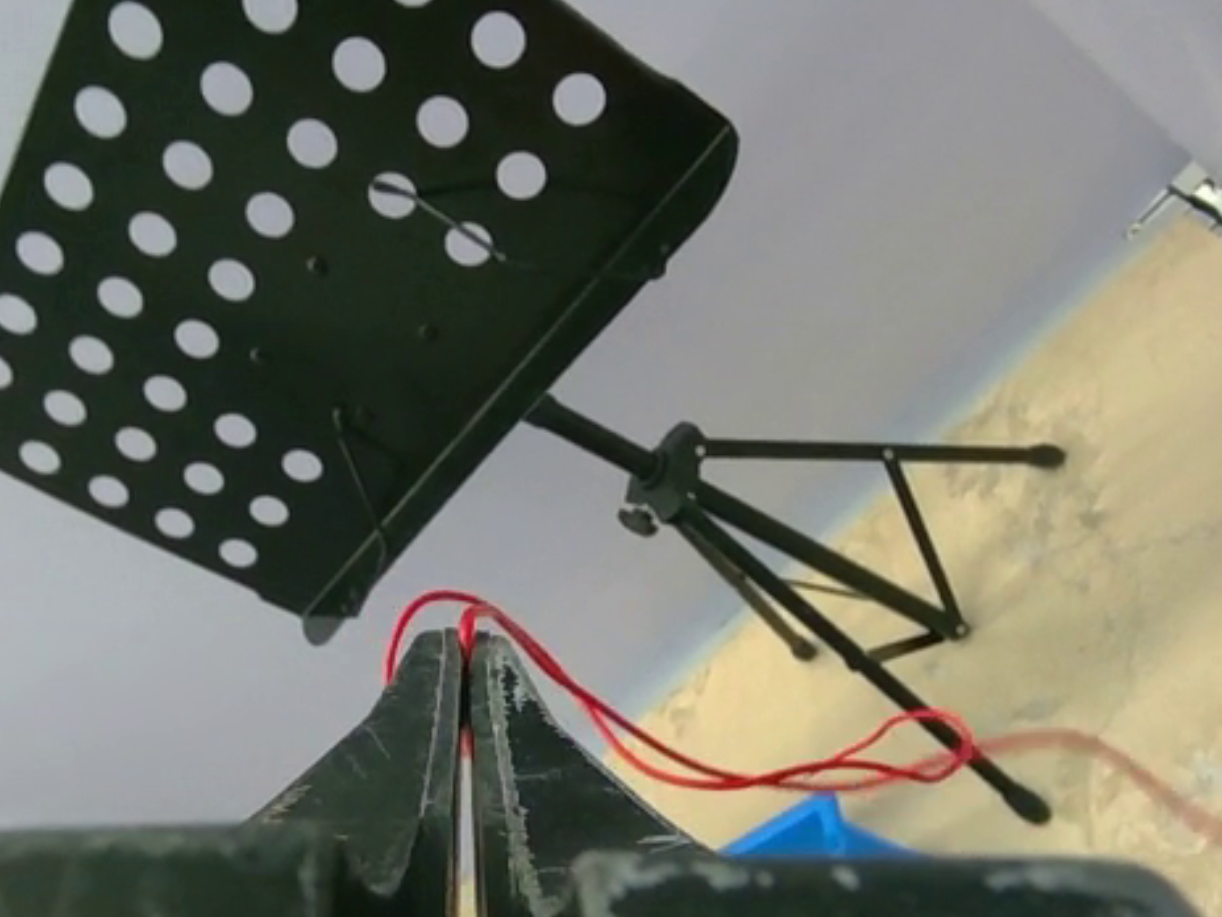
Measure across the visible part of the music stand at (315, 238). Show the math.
Actual size ≈ 26.9 cm
Edge pixels: (40, 90), (562, 372)
Size in the image = √((562 - 40)² + (372 - 90)²) = 593 px
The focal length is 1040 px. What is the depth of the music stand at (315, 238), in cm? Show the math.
Distance from the camera = focal length · actual size / size in the image = 1040 · 26.9 / 593 = 47.2 cm
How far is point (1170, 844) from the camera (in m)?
0.58
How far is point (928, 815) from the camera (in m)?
0.73
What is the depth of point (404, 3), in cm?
42.3
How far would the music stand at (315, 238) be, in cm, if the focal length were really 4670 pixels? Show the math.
Distance from the camera = focal length · actual size / size in the image = 4670 · 26.9 / 593 = 211.8 cm
